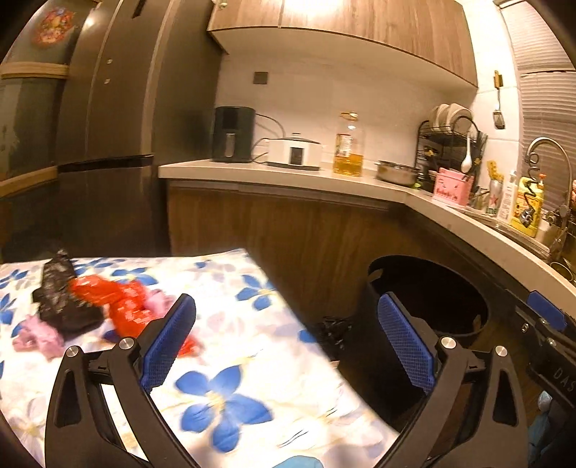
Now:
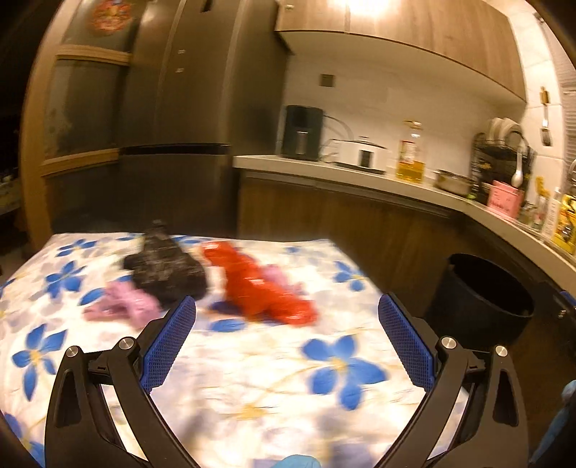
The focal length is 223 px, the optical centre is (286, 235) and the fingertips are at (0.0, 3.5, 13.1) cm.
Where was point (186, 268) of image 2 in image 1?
[76, 300]
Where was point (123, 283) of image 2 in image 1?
[34, 316]
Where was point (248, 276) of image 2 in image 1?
[121, 306]
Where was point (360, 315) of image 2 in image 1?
[256, 339]
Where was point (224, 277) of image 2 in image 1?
[109, 307]
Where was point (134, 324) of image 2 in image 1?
[44, 354]
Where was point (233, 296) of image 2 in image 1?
[114, 326]
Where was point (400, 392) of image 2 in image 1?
[289, 435]
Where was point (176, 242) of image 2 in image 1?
[80, 270]
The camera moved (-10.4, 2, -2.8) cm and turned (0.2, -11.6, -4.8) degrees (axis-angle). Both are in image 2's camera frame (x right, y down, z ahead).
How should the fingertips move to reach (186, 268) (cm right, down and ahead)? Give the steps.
Same point in image 1: (76, 300)
Lens distortion: too large to triangulate
Depth by eye ≈ 25.0 cm
Right of the camera ≈ -12.2 cm
Down from the camera ≈ 4.0 cm
Offset = (right, down, depth) − fingertips = (-12.2, 4.0, 25.0) − (0.0, 3.5, 13.1) = (-12.2, 0.5, 11.9) cm
Between the fingers? no
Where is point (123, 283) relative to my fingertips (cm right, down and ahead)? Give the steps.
Same point in image 1: (34, 316)
Lens distortion: too large to triangulate
Depth by eye ≈ 21.1 cm
Right of the camera ≈ -19.7 cm
Down from the camera ≈ 5.9 cm
Offset = (right, down, depth) − fingertips = (-19.7, 5.9, 21.1) − (0.0, 3.5, 13.1) = (-19.7, 2.4, 8.0) cm
Between the fingers? no
